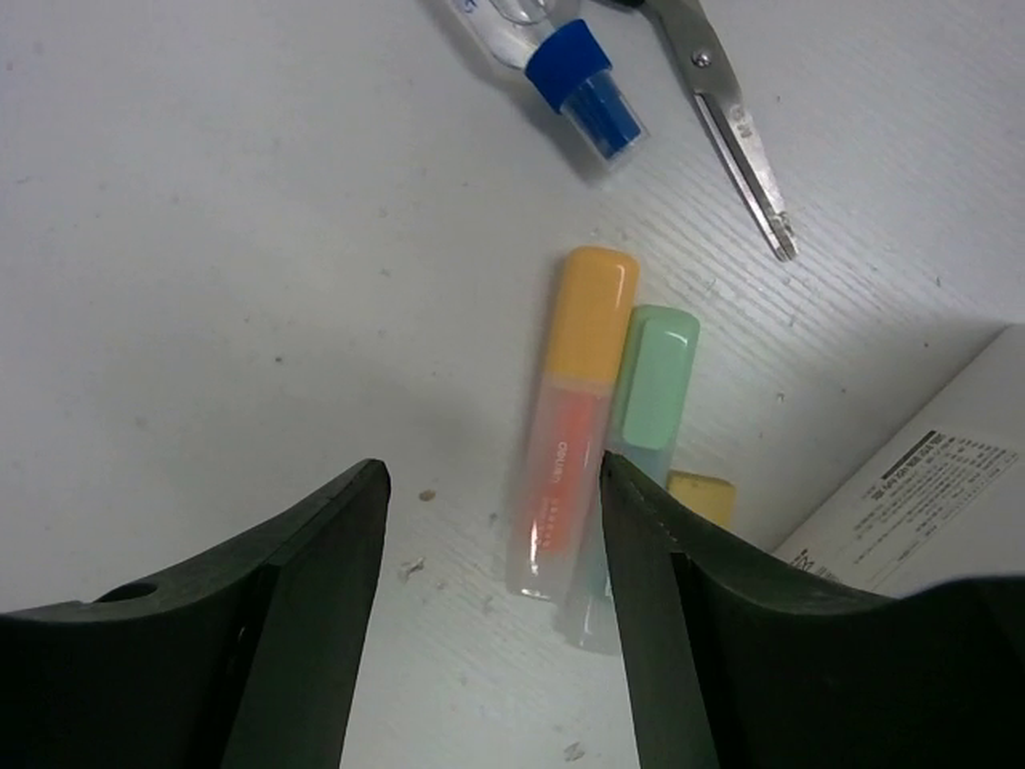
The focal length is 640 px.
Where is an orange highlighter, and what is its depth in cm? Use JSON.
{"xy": [599, 276], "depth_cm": 19.7}
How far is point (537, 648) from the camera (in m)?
0.226
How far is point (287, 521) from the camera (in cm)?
10.3
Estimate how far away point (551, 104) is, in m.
0.194
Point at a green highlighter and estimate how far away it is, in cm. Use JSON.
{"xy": [649, 396], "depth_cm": 20.3}
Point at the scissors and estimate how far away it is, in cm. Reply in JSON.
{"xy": [699, 55], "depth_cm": 20.2}
